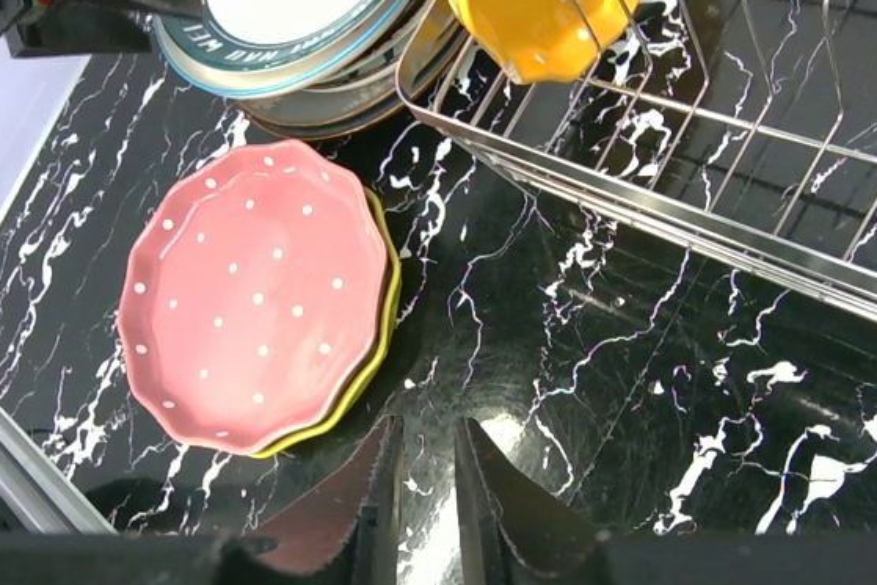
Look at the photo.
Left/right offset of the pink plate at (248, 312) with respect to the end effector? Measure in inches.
Left 4.5 in
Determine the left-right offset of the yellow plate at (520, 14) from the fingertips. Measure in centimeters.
Right 4.2 cm
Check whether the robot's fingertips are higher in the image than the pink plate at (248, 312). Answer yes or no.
No
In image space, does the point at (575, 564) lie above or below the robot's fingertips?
Below
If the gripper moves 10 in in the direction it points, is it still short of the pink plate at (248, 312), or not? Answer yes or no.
No
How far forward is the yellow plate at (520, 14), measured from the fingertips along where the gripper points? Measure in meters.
About 0.217 m
